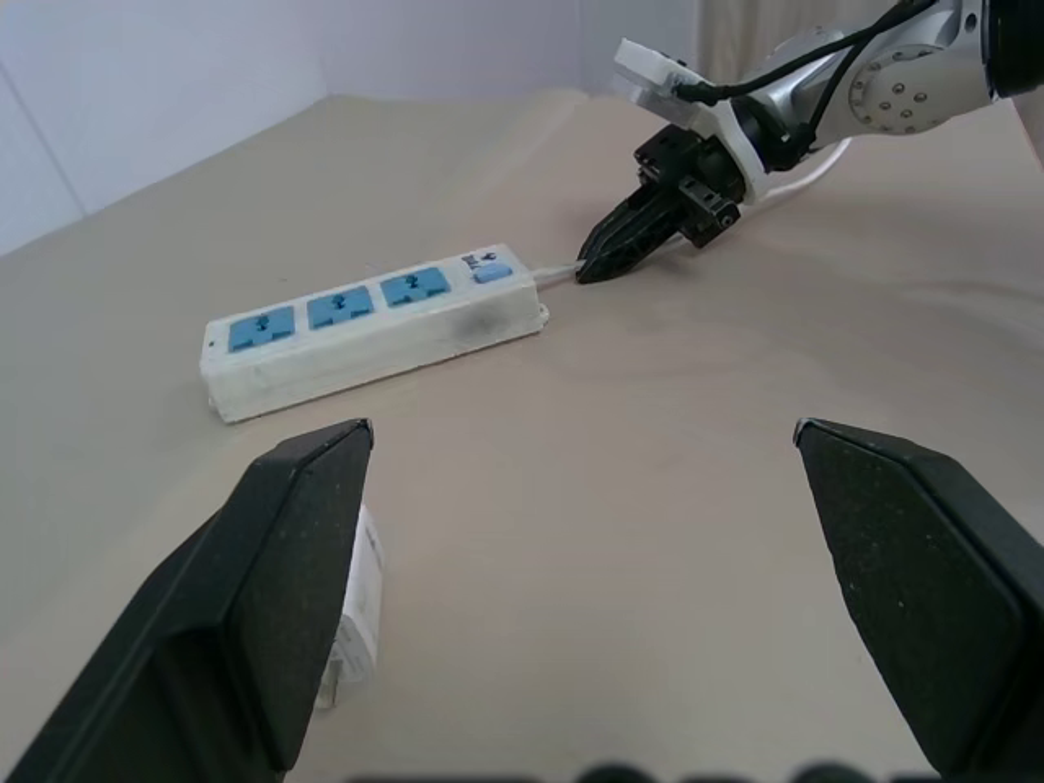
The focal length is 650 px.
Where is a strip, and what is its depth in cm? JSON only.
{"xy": [372, 322], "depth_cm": 32.2}
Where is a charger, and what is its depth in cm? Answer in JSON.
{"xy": [356, 607], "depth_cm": 20.3}
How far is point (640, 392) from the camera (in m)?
0.299
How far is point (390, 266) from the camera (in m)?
0.428
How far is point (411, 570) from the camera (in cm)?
23.5
